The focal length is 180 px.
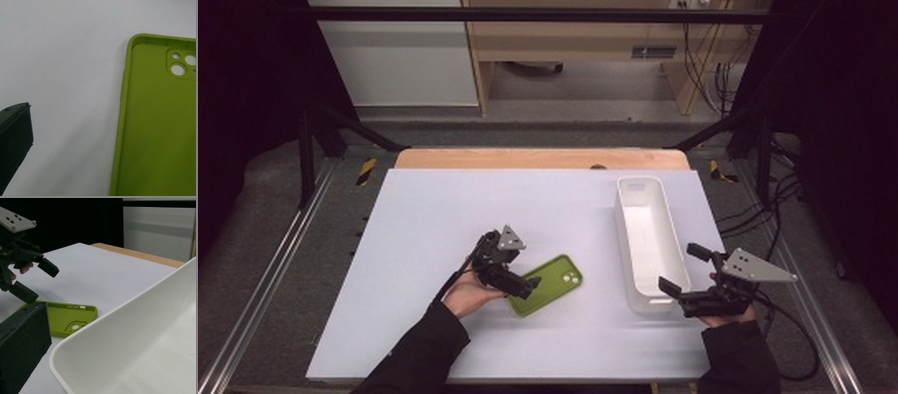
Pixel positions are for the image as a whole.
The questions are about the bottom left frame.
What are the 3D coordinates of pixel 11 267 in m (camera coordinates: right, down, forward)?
(-0.270, -0.090, 0.599)

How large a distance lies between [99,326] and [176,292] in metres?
0.142

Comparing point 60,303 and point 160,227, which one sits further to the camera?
point 160,227

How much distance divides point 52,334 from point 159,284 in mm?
181

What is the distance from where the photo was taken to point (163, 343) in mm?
240

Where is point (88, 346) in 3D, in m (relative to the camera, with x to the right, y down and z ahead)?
(-0.008, 0.046, 0.161)

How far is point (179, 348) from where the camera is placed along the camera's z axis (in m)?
0.228

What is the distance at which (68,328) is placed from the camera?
0.299 metres

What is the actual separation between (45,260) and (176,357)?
29.8cm

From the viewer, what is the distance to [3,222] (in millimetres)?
279

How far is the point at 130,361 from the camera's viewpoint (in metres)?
0.215

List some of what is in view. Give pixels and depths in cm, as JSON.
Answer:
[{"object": "case", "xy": [65, 316], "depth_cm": 32.8}]

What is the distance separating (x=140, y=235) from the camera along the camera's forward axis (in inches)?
68.34

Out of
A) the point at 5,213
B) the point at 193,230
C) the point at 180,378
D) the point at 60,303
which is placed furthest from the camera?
the point at 193,230

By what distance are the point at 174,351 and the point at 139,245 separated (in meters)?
1.713

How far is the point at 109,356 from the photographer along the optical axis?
7.39 inches

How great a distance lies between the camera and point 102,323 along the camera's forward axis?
0.535 feet

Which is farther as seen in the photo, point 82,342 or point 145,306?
point 145,306
